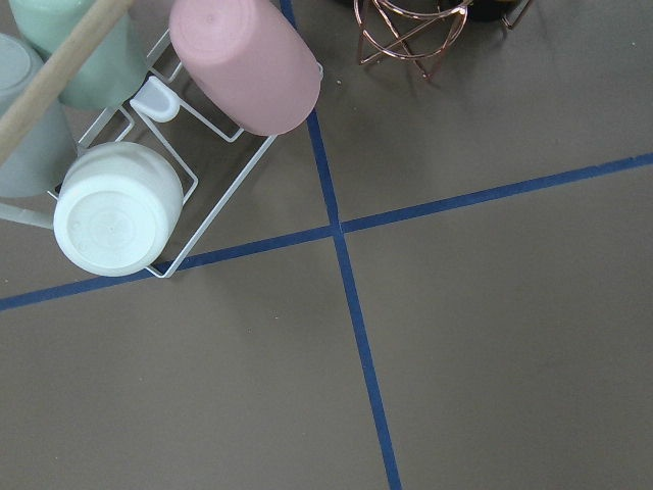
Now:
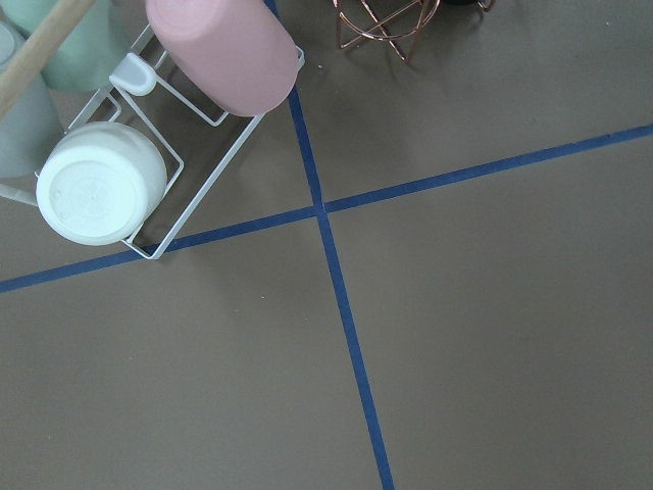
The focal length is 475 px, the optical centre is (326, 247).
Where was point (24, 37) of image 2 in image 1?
[41, 56]
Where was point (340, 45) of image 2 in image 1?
[360, 61]
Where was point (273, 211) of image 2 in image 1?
[289, 230]
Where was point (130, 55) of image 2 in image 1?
[152, 79]
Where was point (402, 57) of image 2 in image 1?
[423, 74]
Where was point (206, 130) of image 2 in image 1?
[221, 146]
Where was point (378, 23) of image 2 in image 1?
[399, 39]
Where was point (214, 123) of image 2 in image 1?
[230, 139]
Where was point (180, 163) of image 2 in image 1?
[194, 179]
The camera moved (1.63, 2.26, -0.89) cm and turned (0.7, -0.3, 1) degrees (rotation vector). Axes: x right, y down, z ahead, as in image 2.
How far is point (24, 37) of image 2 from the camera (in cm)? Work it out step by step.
Same point in image 1: (41, 56)
Lens distortion: small
Corrected for the turn = (41, 56) rotated by (-0.7, 0.3, -1) degrees = (43, 68)
Shift in y = 68 - 37 = 31 px
Pixels from centre = 68 - 247 = -179 px
Depth = (focal length × move down - pixels from centre × move ahead) / shift = (475 × 2.26 - (-179) × (-0.89)) / 31 = (1073.5 - 159.31) / 31 = 914.19 / 31 = 29.5 cm
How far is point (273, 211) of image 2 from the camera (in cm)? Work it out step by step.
Same point in image 1: (289, 230)
Lens distortion: small
Corrected for the turn = (289, 230) rotated by (-0.7, 0.3, -1) degrees = (291, 236)
Shift in y = 236 - 211 = 25 px
Pixels from centre = 236 - 247 = -11 px
Depth = (focal length × move down - pixels from centre × move ahead) / shift = (475 × 2.26 - (-11) × (-0.89)) / 25 = (1073.5 - 9.79) / 25 = 1063.71 / 25 = 42.5 cm
